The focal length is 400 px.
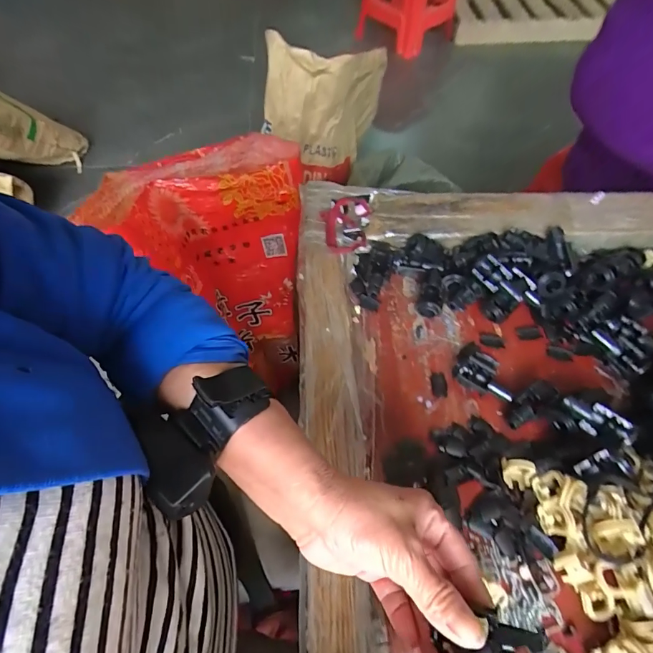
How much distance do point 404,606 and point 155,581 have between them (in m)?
0.150

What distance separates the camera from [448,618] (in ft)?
0.647

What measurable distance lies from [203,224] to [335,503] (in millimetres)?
615

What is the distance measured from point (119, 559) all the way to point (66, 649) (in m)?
0.033

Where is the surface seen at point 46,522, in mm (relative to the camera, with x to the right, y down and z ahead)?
(-103, 72, 149)

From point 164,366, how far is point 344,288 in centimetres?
21.2

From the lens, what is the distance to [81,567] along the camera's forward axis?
0.509 feet

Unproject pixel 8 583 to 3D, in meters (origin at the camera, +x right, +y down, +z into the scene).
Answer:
(-0.108, 0.087, 0.137)

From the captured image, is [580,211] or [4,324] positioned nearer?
[4,324]

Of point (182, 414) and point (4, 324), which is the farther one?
point (182, 414)

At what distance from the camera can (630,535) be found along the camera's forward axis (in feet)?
0.909

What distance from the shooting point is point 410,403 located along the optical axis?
1.210ft

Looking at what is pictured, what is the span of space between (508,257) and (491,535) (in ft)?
0.919

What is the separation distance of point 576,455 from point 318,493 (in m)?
0.224

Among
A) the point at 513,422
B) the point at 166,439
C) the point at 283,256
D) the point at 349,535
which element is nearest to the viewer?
the point at 349,535

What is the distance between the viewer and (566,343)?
40.2 cm

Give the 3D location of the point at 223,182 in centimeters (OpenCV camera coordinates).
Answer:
(-16.8, -23.3, 65.4)

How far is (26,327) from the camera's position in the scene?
0.175 m

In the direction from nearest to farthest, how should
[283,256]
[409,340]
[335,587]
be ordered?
1. [335,587]
2. [409,340]
3. [283,256]

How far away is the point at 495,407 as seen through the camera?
368 millimetres

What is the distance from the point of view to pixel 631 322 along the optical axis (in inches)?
15.42

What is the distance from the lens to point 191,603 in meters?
0.274

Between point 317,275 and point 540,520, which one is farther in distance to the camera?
point 317,275
